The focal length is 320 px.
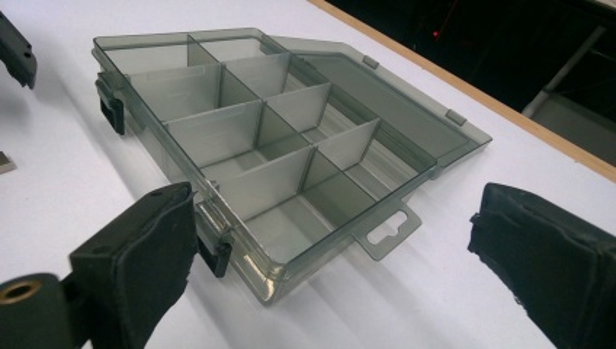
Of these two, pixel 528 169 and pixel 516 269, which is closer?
pixel 516 269

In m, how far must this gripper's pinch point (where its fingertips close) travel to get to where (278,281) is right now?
0.04

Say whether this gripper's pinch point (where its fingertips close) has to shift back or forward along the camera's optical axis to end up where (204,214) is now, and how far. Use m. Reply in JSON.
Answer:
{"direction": "forward", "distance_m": 0.025}

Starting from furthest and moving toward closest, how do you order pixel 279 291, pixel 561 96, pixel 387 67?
pixel 561 96 → pixel 387 67 → pixel 279 291

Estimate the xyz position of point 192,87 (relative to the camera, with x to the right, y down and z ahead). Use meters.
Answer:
(-0.078, -0.059, 0.215)

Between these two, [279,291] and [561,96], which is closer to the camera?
[279,291]

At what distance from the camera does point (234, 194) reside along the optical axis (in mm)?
155

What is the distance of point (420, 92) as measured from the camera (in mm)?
340

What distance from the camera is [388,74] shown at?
0.36 meters

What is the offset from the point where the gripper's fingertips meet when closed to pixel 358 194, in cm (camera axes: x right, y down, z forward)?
(1.8, 0.4, 5.2)

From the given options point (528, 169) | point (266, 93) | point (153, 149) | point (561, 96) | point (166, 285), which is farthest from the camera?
point (561, 96)

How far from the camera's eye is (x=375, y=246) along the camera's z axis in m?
0.15

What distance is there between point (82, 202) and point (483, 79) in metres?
1.74

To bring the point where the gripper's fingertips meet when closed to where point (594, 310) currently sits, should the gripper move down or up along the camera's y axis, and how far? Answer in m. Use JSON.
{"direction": "down", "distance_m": 0.019}

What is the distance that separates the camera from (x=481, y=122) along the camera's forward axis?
0.35 metres

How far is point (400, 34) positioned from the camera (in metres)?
1.47

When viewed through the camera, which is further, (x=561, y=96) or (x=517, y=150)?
(x=561, y=96)

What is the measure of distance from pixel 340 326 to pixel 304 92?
0.487ft

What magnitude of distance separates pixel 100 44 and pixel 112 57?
0.033 feet

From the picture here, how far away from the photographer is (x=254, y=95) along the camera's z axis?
0.20m

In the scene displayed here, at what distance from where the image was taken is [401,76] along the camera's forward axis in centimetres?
38.5

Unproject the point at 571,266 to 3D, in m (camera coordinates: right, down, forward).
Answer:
(0.052, 0.018, 0.062)

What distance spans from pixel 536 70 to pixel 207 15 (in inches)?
63.95

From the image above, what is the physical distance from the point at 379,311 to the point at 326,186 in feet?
0.23

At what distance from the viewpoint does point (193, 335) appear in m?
0.13

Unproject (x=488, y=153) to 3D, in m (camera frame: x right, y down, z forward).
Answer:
(0.175, -0.020, 0.303)

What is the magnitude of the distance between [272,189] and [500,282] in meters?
0.15
